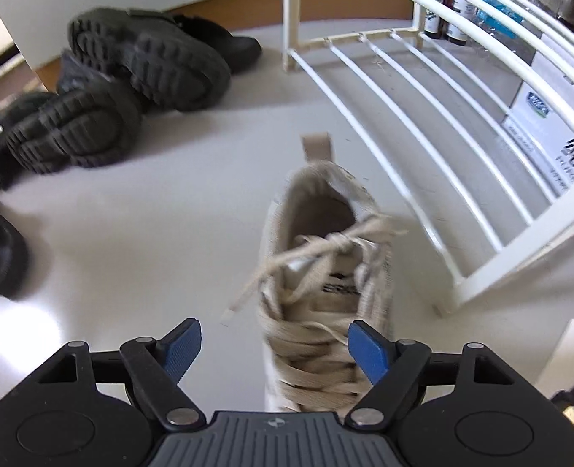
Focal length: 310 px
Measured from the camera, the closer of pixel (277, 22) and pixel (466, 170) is pixel (466, 170).
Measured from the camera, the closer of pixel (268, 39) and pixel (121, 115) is pixel (121, 115).
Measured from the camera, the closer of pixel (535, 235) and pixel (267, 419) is pixel (267, 419).
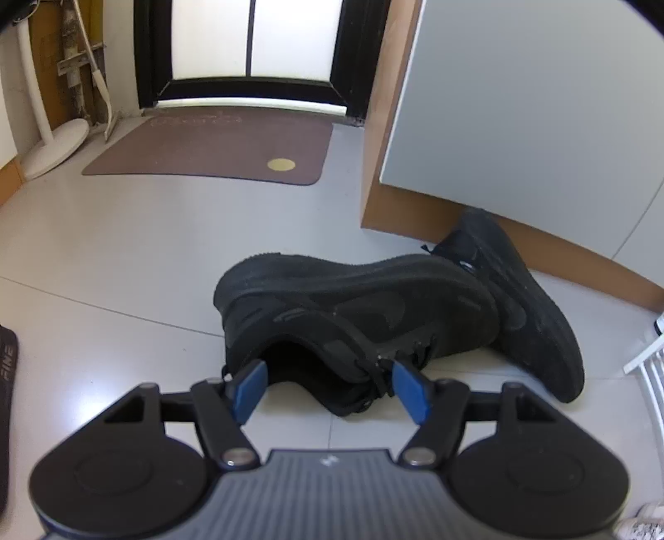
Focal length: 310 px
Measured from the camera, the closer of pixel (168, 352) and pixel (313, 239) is pixel (168, 352).
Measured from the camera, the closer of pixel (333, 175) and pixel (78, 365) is pixel (78, 365).
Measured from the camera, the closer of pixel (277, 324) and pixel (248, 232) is pixel (277, 324).
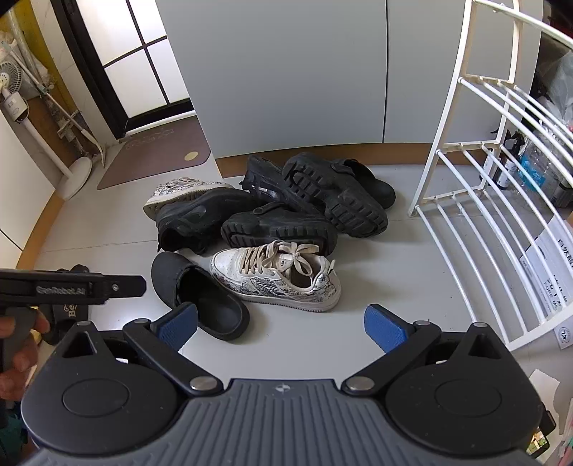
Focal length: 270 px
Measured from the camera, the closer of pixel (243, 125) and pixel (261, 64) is pixel (261, 64).
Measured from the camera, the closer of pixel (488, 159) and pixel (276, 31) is pixel (276, 31).
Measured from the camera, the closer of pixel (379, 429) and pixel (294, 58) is pixel (379, 429).
